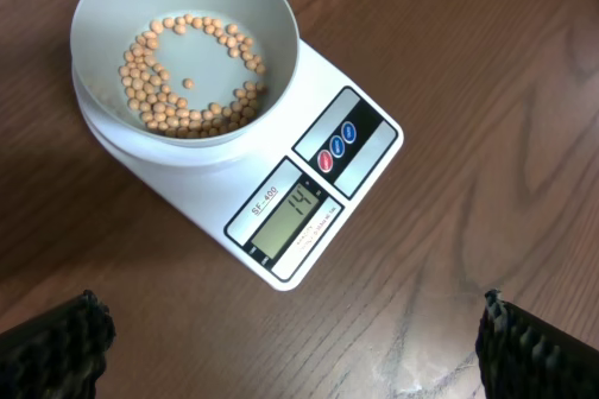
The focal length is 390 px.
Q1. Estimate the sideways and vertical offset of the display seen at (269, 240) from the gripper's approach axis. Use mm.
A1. left by 19 mm, down by 73 mm

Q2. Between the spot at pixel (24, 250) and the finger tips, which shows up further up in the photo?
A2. the spot at pixel (24, 250)

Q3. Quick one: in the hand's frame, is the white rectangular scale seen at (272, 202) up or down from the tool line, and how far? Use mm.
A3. down by 53 mm

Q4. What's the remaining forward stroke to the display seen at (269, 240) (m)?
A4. 0.143 m

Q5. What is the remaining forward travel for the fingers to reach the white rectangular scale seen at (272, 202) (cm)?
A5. 15.8 cm

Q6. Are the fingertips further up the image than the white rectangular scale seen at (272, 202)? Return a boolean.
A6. false

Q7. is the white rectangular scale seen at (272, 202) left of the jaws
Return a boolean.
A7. true

